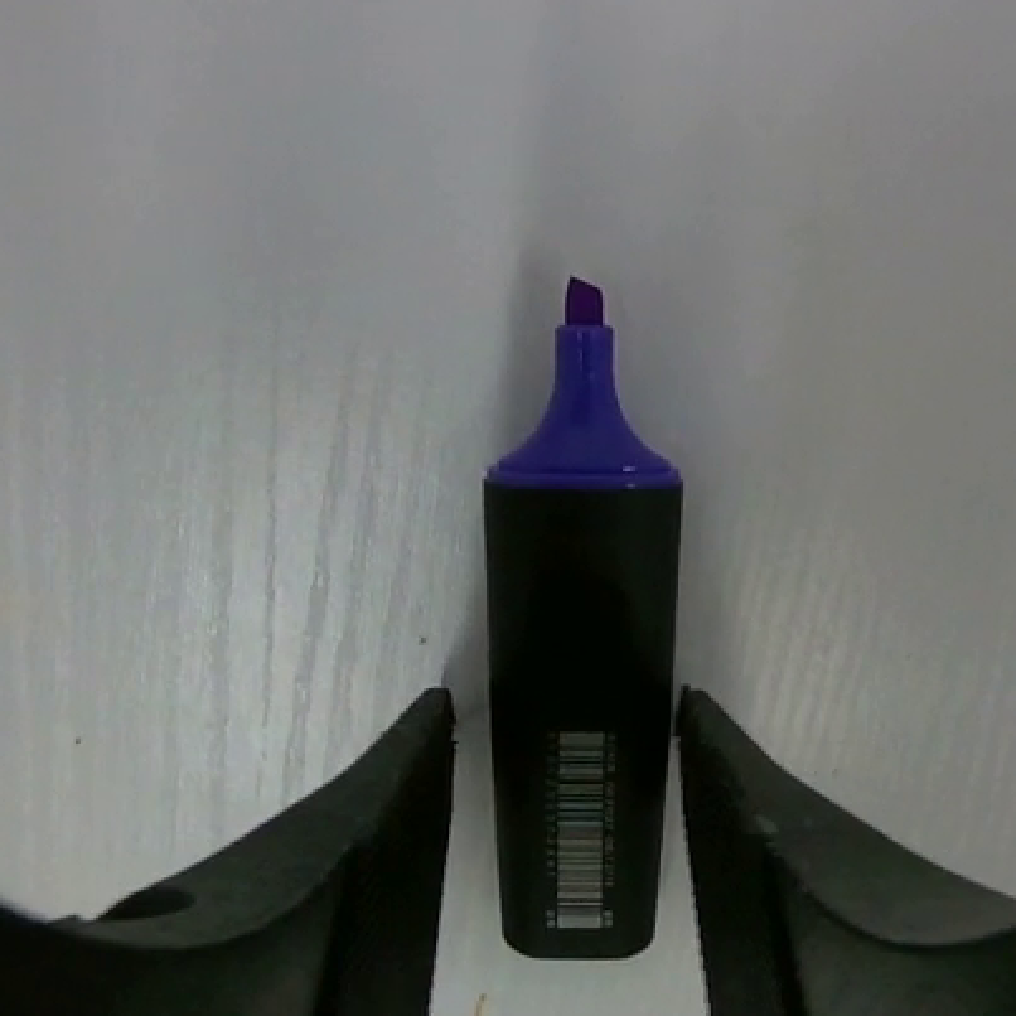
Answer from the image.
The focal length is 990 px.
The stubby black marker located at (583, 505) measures 2.6 centimeters across.
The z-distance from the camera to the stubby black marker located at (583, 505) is 12.8 centimeters.
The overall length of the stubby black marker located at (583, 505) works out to 9.9 centimeters.
